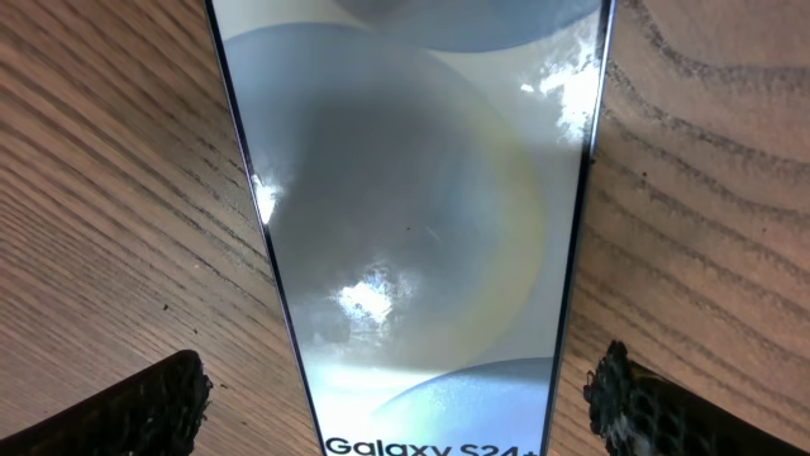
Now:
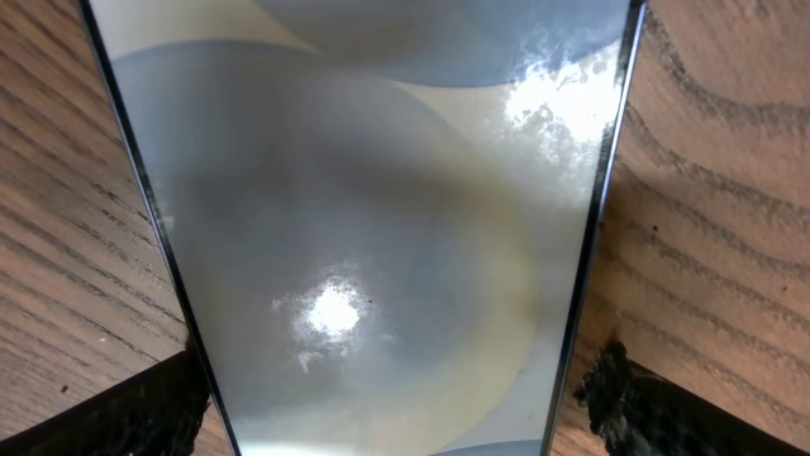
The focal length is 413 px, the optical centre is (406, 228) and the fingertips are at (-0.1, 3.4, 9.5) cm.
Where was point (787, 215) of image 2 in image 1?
[762, 163]
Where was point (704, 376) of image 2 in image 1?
[696, 312]
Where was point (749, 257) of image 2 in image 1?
[730, 201]
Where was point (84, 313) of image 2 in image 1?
[184, 243]
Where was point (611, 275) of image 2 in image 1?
[608, 216]
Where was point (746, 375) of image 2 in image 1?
[734, 312]
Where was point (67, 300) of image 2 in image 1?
[172, 232]
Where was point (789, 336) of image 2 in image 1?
[772, 275]
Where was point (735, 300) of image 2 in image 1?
[721, 241]
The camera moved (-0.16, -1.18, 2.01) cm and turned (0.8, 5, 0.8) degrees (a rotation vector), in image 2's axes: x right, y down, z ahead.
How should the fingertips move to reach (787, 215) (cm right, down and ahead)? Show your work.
Match in image 1: (762, 163)
Lens distortion: small
Corrected for the turn = (762, 163) rotated by (-0.8, -5, -0.8) degrees = (702, 169)
Shift in x = 702 - 787 = -85 px
Pixels from centre = 702 - 406 = 296 px
Depth = (focal length * move right - pixels from centre * move ahead) / shift = (413 * (-0.16) - 296 * 2.01) / (-85) = (-66.08 - 594.96) / (-85) = -661.04 / (-85) = 7.8 cm
Right of the camera = (x - centre x) * depth / focal length = (787 - 406) * 7.8 / 413 = 7.2 cm
Down from the camera = (y - centre y) * depth / focal length = (215 - 228) * 7.8 / 413 = -0.2 cm
Offset = (right, down, depth) - fingertips = (7.2, -0.2, 7.8) - (-0.1, 3.4, 9.5) = (7.3, -3.6, -1.7) cm
Would closing now pinch that exact spot? no
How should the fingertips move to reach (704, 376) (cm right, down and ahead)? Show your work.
Match in image 1: (696, 312)
Lens distortion: small
Corrected for the turn = (696, 312) rotated by (-0.8, -5, -0.8) degrees = (647, 310)
Shift in y = 310 - 376 = -66 px
Pixels from centre = 310 - 228 = 82 px
Depth = (focal length * move down - pixels from centre * move ahead) / shift = (413 * (-1.18) - 82 * 2.01) / (-66) = (-487.34 - 164.82) / (-66) = -652.16 / (-66) = 9.9 cm
Right of the camera = (x - centre x) * depth / focal length = (704 - 406) * 9.9 / 413 = 7.1 cm
Down from the camera = (y - centre y) * depth / focal length = (376 - 228) * 9.9 / 413 = 3.5 cm
Offset = (right, down, depth) - fingertips = (7.1, 3.5, 9.9) - (-0.1, 3.4, 9.5) = (7.2, 0.1, 0.4) cm
Would closing now pinch that exact spot? no
